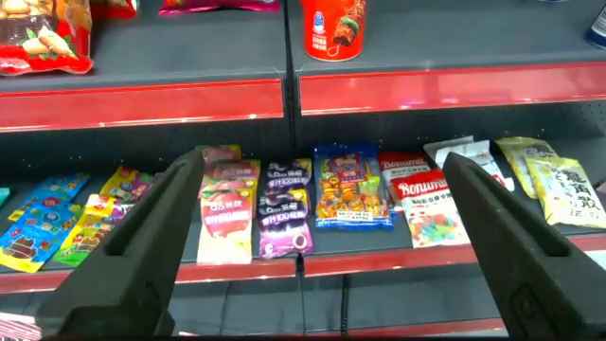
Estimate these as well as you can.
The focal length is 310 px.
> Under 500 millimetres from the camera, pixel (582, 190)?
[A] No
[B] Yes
A
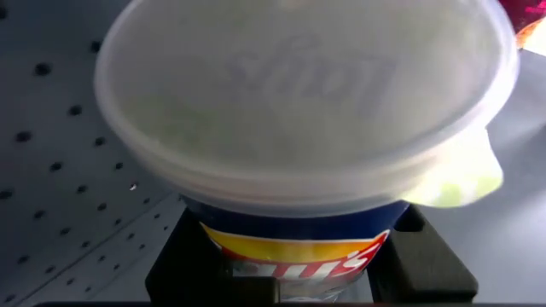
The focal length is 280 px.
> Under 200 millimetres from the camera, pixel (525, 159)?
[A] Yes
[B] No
B
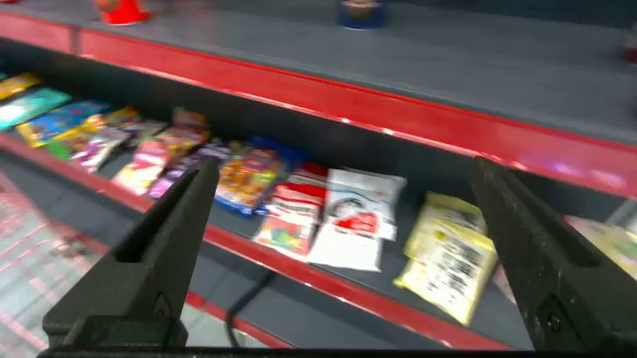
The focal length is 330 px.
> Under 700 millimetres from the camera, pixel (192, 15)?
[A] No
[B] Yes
B
